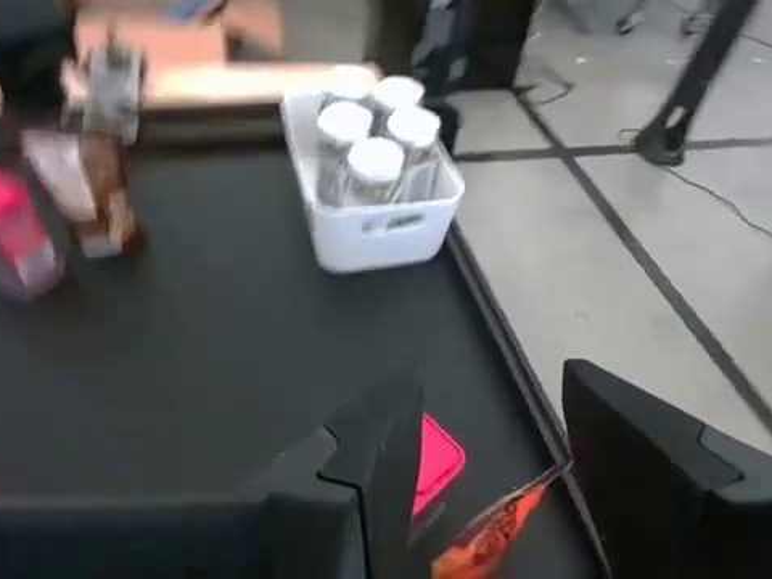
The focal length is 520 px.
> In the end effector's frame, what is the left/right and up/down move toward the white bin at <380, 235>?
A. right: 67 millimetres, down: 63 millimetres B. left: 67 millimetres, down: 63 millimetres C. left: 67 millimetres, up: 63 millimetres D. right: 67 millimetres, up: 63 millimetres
B.
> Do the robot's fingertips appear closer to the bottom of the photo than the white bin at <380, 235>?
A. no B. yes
B.
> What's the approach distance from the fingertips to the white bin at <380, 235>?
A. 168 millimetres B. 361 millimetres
B.
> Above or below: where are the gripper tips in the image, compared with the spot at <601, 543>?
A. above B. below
A.
